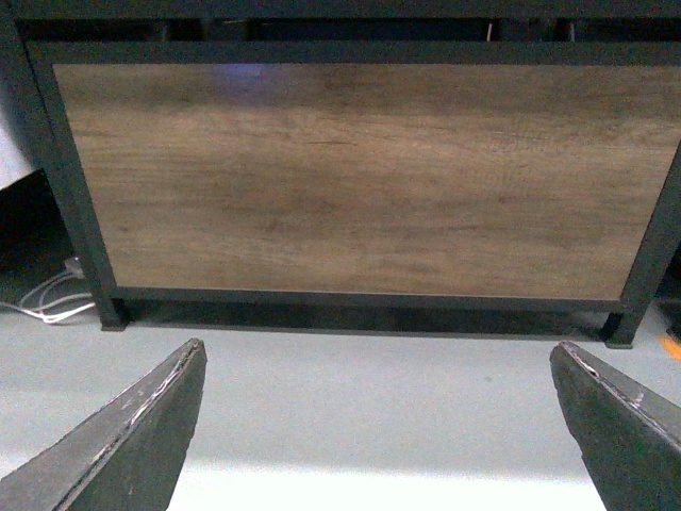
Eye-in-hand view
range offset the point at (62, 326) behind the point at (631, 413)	82.6 cm
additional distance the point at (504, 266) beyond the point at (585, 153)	11.2 cm
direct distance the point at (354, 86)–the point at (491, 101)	19.8 cm
